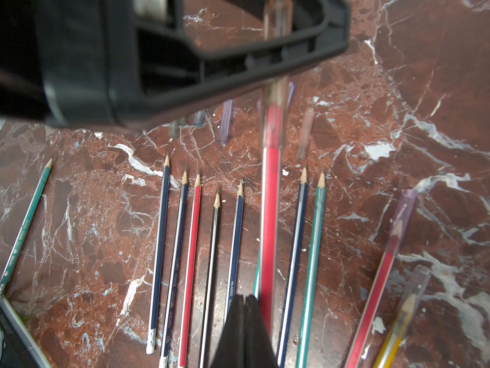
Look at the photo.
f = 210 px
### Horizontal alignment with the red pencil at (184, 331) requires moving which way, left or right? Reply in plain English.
Going by the photo, left.

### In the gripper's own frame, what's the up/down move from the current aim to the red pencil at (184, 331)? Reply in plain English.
Roughly 10.2 centimeters down.

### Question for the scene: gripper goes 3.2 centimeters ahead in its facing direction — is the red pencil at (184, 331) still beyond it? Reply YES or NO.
YES

